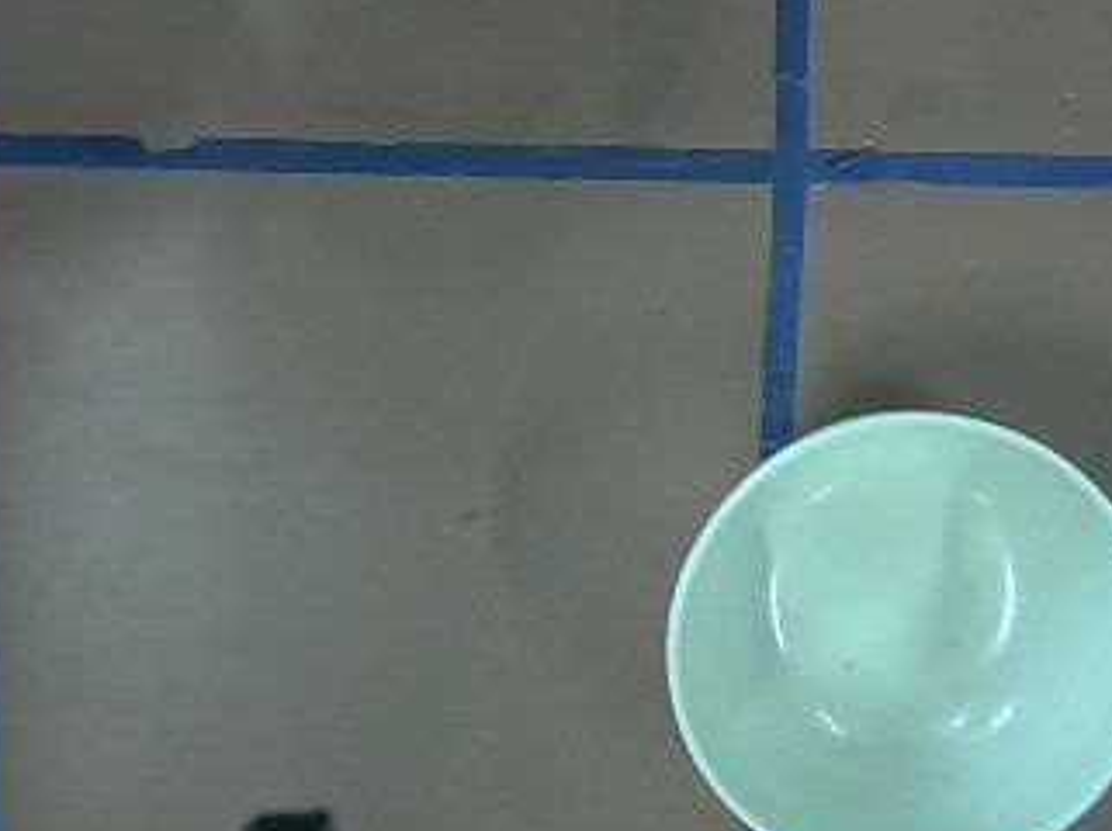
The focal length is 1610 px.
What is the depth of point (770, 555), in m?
0.487
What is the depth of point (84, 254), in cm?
48.1
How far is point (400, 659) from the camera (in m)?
0.501
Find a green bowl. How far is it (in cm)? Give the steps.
Location: (912, 656)
Opposite edges: (743, 818), (1083, 478)
Size in pixels = √((1083 - 743)² + (818 - 478)²) = 481 px
Actual size ≈ 13.5 cm
Distance = focal length · actual size / size in pixels = 1610 · 13.5 / 481 = 45.2 cm
